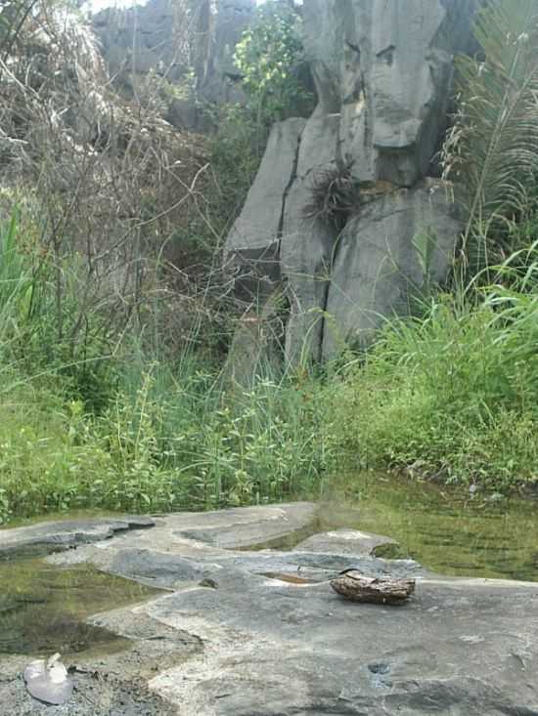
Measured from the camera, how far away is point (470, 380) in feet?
19.0

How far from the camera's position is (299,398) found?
561cm

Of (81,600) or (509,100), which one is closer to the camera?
(81,600)

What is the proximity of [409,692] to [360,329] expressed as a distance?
6608 mm

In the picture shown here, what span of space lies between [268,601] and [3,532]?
1301 mm

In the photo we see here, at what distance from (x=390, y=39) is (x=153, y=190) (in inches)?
151

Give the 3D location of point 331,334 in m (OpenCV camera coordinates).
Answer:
(0.57, -0.22, 9.07)

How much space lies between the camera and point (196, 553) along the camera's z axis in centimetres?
316

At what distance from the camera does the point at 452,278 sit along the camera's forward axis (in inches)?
345

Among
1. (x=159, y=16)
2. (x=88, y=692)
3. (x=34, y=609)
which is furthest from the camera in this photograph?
(x=159, y=16)

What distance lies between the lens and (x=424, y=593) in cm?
245

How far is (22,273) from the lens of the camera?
5910 millimetres

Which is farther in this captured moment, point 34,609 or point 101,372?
point 101,372

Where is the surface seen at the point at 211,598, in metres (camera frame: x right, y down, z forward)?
(-0.14, 0.60, 2.47)

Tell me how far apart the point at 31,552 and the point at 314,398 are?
2819mm

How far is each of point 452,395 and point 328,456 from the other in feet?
3.00

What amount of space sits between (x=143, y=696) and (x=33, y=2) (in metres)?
5.82

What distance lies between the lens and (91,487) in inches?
172

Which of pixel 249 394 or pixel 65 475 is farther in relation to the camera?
pixel 249 394

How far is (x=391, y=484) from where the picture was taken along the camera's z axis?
17.1ft

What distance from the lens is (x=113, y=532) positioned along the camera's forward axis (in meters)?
3.48

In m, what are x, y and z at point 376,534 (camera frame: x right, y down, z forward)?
(0.40, 0.66, 3.67)

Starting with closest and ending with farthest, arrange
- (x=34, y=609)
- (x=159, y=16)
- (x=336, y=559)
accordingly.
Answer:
(x=34, y=609) < (x=336, y=559) < (x=159, y=16)
